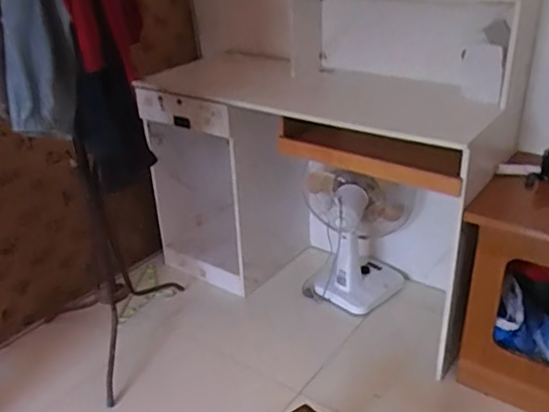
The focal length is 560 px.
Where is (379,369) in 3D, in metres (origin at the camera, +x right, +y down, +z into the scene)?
(0.311, 0.484, 1.680)

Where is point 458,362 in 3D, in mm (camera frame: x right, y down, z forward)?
(533, 453, 1638)

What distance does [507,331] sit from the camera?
5.038 feet

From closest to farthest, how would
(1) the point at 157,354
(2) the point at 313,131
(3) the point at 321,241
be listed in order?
(2) the point at 313,131
(1) the point at 157,354
(3) the point at 321,241

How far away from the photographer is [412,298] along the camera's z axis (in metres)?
1.943

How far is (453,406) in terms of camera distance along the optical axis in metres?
1.608

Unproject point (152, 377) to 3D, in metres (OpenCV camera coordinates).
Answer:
(-0.379, 0.533, 1.748)

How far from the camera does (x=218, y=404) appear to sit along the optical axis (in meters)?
1.657

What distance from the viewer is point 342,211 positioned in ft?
6.074

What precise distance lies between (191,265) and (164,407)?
597 mm

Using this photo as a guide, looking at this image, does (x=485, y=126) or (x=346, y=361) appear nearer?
(x=485, y=126)

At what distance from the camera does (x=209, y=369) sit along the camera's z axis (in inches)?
70.40

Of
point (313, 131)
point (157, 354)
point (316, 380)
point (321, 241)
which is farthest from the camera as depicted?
point (321, 241)

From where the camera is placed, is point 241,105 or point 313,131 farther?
point 241,105

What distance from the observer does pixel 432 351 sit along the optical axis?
1696 mm

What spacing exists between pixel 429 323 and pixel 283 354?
1.544ft

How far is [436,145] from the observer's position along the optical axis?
136.5 cm

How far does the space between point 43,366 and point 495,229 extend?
1.410 meters

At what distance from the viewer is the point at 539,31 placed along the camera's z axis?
1601 millimetres

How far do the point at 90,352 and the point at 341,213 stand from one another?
89.9 cm

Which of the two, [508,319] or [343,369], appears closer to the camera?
[508,319]

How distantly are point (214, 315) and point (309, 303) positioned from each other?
13.21 inches

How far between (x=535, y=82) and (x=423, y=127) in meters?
0.381
